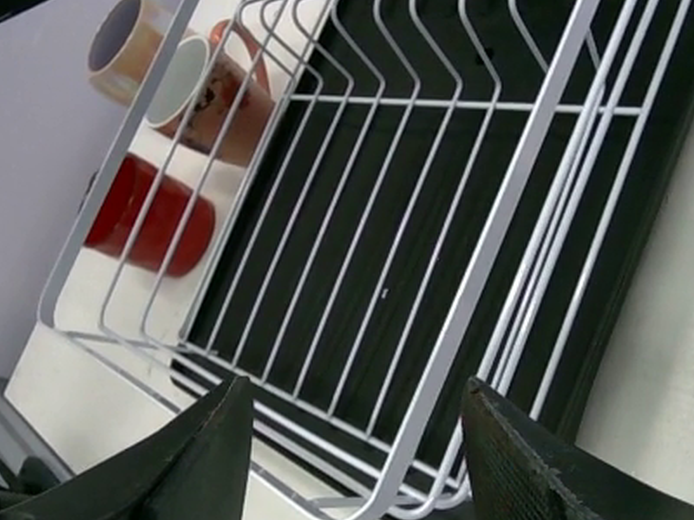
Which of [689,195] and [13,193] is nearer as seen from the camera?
[689,195]

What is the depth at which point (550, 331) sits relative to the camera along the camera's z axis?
0.310m

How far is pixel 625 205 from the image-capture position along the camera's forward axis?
0.306m

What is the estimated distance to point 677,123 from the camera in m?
0.309

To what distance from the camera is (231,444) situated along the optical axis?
0.383ft

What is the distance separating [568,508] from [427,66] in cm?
38.4

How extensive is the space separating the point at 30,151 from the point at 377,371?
1.955 ft

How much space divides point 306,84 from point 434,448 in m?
0.287

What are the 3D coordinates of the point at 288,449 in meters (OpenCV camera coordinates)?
(-0.034, 0.110, 0.391)

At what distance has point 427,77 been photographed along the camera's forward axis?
1.387 feet

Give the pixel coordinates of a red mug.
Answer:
(148,222)

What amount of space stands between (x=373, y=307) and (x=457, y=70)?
152mm

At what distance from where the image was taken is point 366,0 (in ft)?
1.628

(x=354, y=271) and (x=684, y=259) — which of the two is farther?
(x=354, y=271)

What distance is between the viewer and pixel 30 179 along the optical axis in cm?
79.3

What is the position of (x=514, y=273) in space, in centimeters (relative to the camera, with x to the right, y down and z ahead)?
(8.2, 0.7, 33.5)

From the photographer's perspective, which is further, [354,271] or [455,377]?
[354,271]

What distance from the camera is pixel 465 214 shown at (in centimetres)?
36.4
